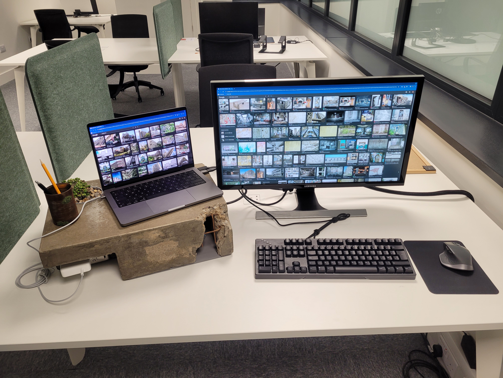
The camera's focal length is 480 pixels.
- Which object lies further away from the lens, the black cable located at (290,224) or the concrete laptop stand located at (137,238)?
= black cable
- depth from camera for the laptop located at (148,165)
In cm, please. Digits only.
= 140.4
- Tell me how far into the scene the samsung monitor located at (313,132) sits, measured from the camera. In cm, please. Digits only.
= 138.6
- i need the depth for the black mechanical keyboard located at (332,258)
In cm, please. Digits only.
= 127.8
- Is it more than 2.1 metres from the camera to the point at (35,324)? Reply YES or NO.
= NO
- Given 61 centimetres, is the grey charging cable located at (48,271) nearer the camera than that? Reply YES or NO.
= NO
